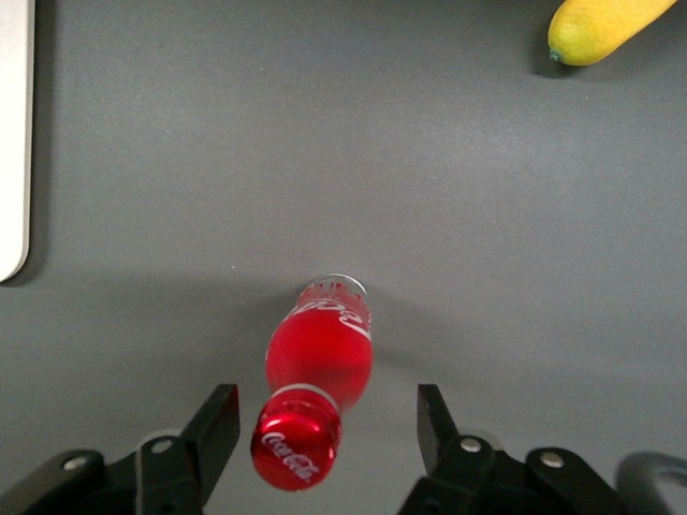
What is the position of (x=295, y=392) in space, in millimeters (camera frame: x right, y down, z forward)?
(-17, 44, 134)

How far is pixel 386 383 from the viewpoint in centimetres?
31.6

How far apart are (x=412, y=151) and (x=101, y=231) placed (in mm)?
237

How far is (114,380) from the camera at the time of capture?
0.32m

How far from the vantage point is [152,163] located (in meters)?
0.30

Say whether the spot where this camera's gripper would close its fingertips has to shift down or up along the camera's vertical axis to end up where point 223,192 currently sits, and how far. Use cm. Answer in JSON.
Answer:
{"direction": "up", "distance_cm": 10.1}

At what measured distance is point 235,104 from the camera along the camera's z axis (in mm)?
293

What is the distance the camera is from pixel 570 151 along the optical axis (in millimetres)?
294

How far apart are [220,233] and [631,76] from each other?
31.3 centimetres

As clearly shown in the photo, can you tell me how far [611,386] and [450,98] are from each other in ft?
0.82

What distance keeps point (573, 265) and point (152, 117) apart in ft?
1.07

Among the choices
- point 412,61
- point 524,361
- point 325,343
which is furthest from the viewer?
point 524,361

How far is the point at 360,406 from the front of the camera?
12.55 inches

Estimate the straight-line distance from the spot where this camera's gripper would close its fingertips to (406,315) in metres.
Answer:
0.16

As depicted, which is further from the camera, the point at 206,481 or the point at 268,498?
the point at 268,498

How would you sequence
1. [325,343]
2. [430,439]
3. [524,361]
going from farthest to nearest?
[524,361], [325,343], [430,439]

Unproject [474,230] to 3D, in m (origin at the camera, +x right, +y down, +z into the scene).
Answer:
(0.092, -0.020, 0.301)

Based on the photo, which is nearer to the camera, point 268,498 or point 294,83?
point 294,83

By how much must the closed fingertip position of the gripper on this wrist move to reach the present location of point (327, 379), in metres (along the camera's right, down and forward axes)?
(0.002, -0.007, 0.004)

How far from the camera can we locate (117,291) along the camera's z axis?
311mm

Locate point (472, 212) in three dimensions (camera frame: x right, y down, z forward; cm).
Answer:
(9.0, -3.3, 30.0)

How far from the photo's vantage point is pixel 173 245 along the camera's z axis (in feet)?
1.00

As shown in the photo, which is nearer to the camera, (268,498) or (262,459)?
(262,459)

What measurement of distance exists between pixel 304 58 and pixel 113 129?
14.7cm

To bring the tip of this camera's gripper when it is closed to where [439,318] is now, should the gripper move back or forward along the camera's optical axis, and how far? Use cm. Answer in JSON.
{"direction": "forward", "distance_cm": 15.5}

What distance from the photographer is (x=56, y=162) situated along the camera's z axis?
30.0 centimetres

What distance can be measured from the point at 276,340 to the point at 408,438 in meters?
0.18
